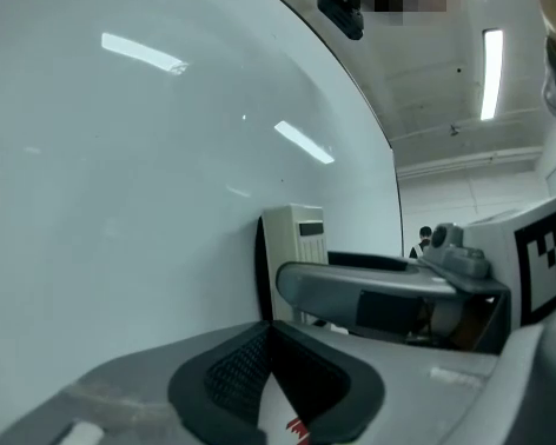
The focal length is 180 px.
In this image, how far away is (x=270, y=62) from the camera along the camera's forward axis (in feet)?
0.653

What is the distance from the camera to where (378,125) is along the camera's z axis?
0.622m

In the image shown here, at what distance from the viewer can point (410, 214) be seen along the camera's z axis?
2.856 metres

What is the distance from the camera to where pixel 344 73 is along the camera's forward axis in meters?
0.443

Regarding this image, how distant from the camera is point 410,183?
2.871m

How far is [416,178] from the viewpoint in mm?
2803

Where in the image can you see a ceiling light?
[492,72]

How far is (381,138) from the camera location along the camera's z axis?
0.602m
